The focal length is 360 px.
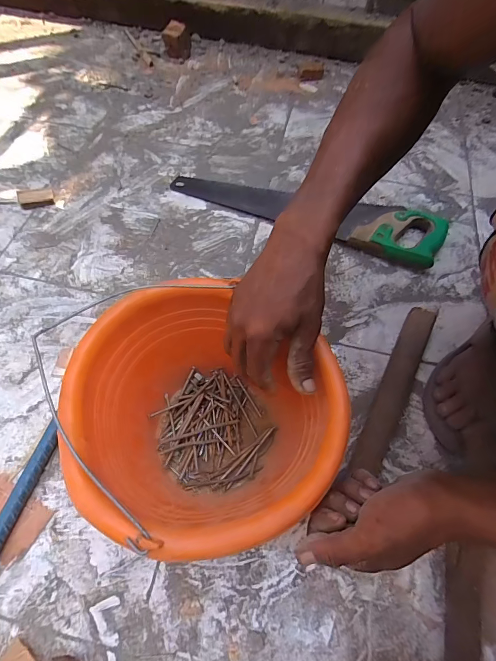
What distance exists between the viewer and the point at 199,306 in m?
0.400

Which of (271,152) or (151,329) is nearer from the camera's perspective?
(151,329)

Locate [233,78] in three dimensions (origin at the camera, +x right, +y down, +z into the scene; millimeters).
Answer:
(-36, -613, 872)

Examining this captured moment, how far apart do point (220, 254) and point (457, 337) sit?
403 millimetres

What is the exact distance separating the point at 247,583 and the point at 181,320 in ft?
0.980

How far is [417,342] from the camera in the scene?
52.5 centimetres

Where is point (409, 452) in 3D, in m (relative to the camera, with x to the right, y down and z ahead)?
(0.211, 0.159, 0.469)

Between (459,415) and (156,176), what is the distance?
661mm

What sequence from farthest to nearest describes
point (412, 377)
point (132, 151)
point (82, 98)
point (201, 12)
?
point (201, 12), point (82, 98), point (132, 151), point (412, 377)

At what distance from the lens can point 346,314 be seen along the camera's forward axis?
0.566 metres

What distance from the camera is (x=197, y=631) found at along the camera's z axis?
37.0cm

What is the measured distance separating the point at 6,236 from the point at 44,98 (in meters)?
0.430

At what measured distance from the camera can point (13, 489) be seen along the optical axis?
1.325 feet

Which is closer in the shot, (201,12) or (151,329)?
(151,329)

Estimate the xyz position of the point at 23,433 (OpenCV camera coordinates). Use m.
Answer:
(-0.287, 0.132, 0.458)

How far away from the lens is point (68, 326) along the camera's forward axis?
536 millimetres

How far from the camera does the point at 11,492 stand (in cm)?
40.3

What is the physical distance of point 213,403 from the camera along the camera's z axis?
17.87 inches

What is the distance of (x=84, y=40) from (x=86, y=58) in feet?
0.326

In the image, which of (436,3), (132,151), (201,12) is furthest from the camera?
(201,12)

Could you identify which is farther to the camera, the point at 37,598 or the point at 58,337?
the point at 58,337

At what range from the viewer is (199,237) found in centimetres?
63.4

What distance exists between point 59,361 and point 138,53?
0.869 m
